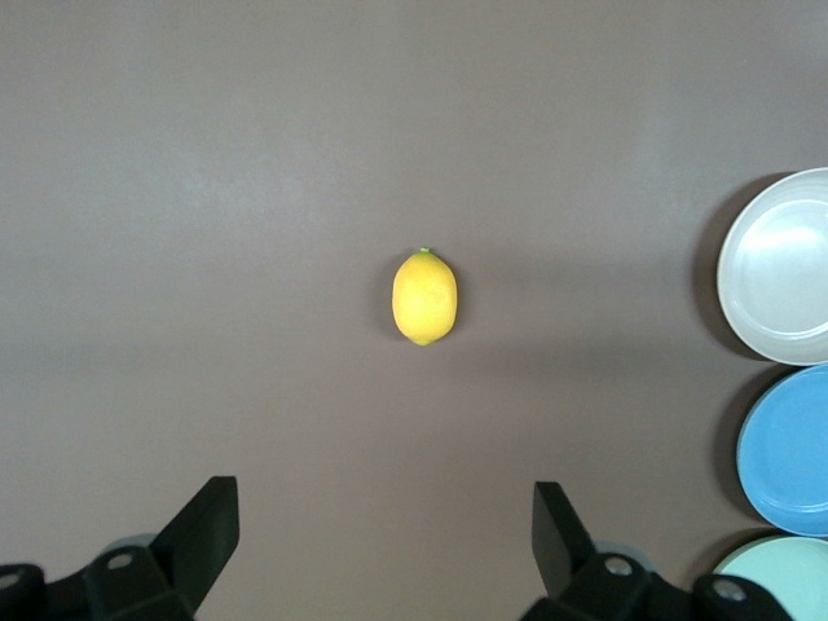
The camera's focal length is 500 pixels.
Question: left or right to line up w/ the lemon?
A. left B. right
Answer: B

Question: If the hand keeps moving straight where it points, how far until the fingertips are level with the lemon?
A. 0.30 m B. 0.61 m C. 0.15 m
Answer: A

